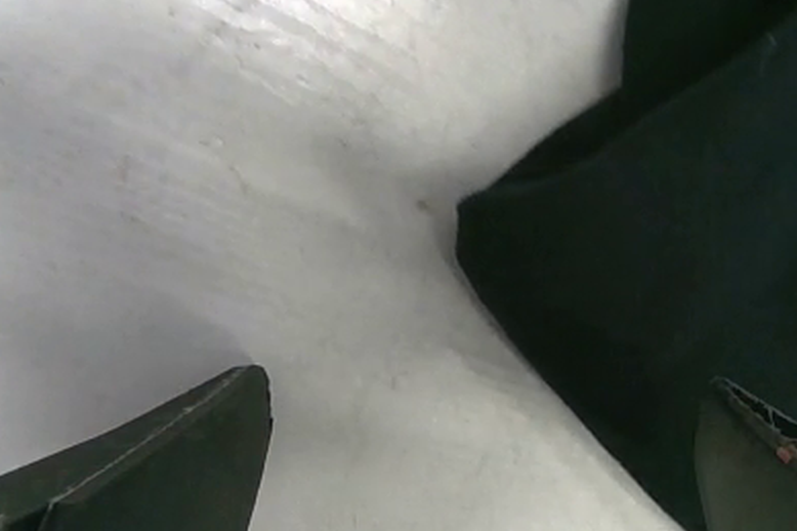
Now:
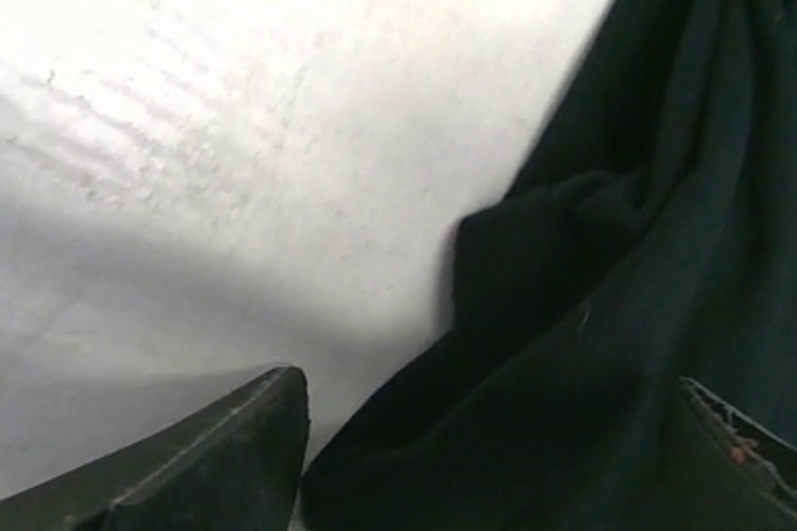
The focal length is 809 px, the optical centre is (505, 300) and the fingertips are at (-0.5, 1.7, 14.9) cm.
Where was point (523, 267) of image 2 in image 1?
[698, 23]
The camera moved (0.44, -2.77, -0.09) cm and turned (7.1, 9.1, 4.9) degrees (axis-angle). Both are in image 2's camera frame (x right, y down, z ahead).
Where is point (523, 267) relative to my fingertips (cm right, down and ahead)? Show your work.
Same point in image 1: (698, 23)
Lens distortion: small
Without the rotation = (698, 23) rotated by (-7.1, -9.1, -4.9) degrees = (543, 127)
Parallax in y = 127 - 267 = -140 px
Pixels from centre = 127 - 300 = -173 px
Depth = (focal length · move down - pixels from centre · move ahead) / parallax = (809 · (-2.77) - (-173) · (-0.09)) / (-140) = (-2240.93 - 15.57) / (-140) = -2256.5 / (-140) = 16.1 cm
Right of the camera = (x - centre x) · depth / focal length = (523 - 505) · 16.1 / 809 = 0.4 cm
Down from the camera = (y - centre y) · depth / focal length = (267 - 300) · 16.1 / 809 = -0.7 cm
From the fingertips = (right, down, depth) - fingertips = (0.4, -0.7, 16.1) - (-0.5, 1.7, 14.9) = (0.9, -2.4, 1.2) cm
If I closed now, would that point be between the fingertips? no
